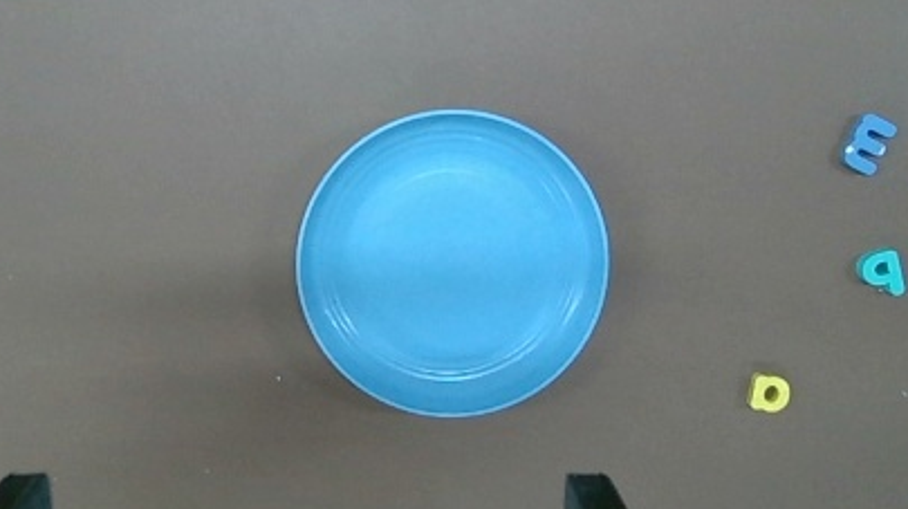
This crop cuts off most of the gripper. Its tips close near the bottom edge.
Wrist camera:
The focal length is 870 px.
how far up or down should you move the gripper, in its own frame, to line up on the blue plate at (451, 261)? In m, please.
Go 0.04 metres down.
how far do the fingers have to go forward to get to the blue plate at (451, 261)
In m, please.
0.40 metres more.
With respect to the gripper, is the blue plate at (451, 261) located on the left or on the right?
I'm going with right.
